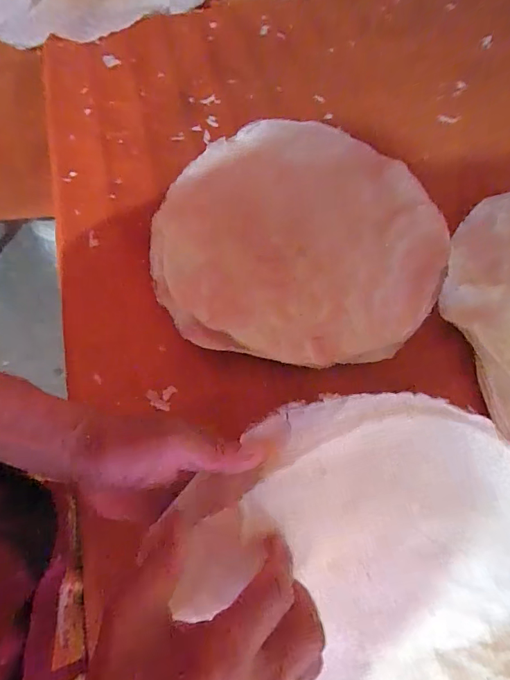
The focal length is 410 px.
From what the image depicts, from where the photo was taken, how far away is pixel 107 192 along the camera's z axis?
564 millimetres

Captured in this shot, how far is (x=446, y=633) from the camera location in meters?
0.347

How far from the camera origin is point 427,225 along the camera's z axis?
534 mm

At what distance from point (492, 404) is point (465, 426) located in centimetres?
16.0

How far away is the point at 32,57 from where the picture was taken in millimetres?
745

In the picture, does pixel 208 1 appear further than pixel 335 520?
Yes

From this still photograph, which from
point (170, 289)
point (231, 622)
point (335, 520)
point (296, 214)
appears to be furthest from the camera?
point (296, 214)

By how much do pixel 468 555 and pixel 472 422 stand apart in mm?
113

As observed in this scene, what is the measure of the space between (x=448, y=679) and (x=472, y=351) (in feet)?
0.978

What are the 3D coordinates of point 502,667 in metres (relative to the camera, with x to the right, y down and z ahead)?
(0.201, 0.265, 0.346)

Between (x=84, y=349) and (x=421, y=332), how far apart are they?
1.261 ft

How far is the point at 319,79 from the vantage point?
2.263ft

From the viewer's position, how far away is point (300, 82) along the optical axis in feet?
2.225

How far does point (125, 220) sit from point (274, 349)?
26.6 cm

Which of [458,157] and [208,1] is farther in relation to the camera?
[208,1]

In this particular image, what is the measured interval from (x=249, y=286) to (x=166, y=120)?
35.1 centimetres

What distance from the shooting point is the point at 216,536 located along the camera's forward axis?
0.855 feet

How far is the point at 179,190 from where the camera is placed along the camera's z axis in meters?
0.547

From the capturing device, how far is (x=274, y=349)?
0.462 meters

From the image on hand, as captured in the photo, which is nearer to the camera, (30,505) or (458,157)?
(30,505)

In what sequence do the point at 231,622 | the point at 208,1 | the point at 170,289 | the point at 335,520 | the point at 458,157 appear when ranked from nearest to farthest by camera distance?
the point at 231,622 < the point at 335,520 < the point at 170,289 < the point at 458,157 < the point at 208,1

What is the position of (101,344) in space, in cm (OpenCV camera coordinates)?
(-17.7, 0.5, 47.5)

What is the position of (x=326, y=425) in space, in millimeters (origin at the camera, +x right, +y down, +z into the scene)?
(46, 55, 272)
